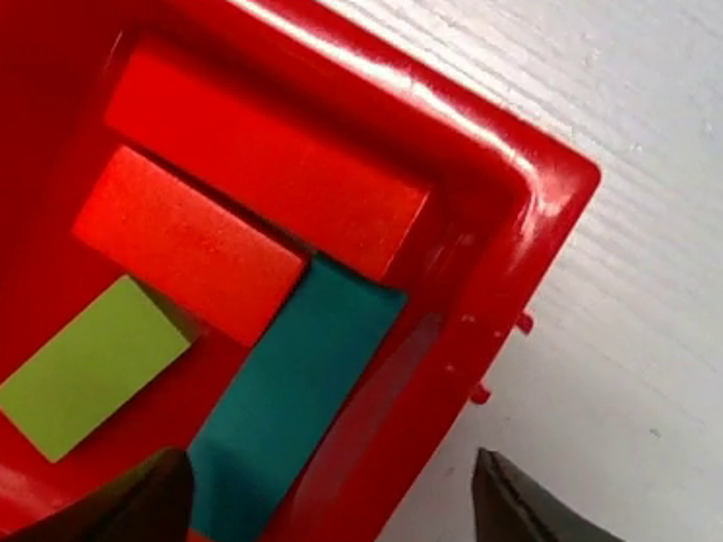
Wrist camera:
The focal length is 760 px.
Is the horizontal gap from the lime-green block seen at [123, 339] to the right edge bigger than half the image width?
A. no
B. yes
B
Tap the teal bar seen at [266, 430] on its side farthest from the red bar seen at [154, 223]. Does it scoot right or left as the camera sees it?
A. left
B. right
A
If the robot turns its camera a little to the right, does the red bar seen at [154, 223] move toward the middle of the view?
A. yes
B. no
B
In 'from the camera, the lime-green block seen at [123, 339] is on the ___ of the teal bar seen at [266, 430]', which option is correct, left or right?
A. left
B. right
A
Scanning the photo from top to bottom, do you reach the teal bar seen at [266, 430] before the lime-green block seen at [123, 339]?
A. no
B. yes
A
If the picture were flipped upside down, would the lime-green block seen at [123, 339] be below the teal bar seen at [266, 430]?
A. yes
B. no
A
